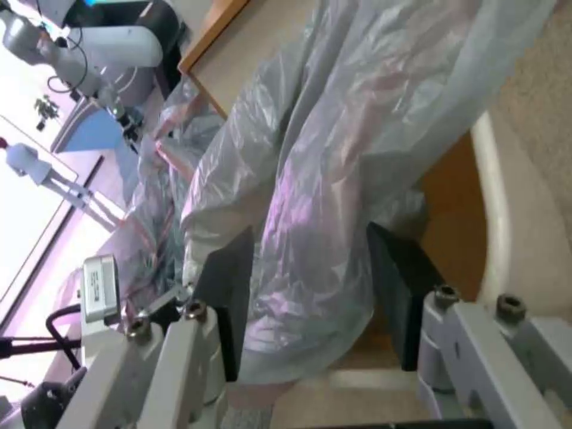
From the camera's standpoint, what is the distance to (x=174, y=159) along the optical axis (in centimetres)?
88.9

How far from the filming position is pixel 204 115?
1.134 meters

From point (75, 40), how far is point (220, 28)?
52.48 inches

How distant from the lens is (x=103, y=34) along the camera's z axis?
4.447ft

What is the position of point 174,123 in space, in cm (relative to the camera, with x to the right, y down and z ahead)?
(-45.1, -29.0, 117.9)

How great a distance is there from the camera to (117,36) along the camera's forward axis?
1360 mm

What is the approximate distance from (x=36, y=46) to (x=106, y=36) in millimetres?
275

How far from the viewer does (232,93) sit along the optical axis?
542 millimetres

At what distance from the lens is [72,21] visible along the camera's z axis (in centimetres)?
140.5

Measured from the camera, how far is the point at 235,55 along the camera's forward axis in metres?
0.485

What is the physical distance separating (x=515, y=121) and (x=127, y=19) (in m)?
1.623

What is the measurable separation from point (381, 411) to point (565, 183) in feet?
1.286

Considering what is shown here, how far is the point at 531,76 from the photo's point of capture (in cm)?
54.0

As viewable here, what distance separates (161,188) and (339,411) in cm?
85.5

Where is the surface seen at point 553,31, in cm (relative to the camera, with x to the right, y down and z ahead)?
(50.9, -26.5, 54.6)

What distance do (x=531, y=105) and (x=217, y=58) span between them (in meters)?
0.566

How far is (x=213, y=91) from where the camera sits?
0.549m

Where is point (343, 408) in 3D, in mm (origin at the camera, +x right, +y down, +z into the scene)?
(105, 260, 524)
